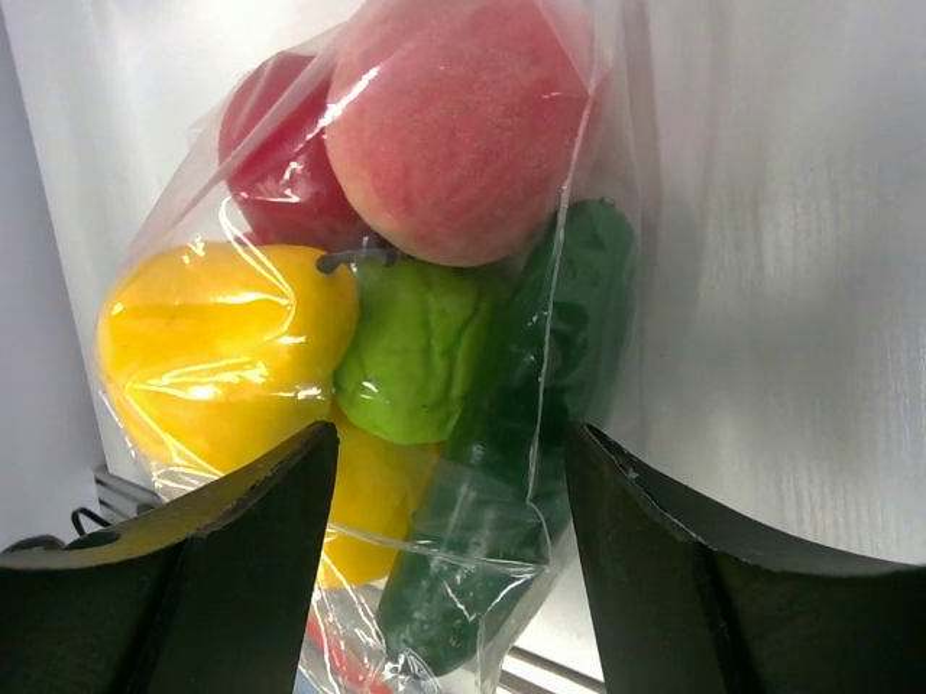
Where is the bag seen at [387, 249] vertically in the frame compared to the dark green cucumber seen at [489, 521], up or down? up
Are the robot's fingers to the left of the bag seen at [387, 249]? True or false? false
Along the horizontal axis, does the gripper sit right of the dark green cucumber seen at [489, 521]? True or false? false
Will the fingertips go beyond the bag seen at [387, 249] if the gripper is pushed forward 5 cm? True or false? true
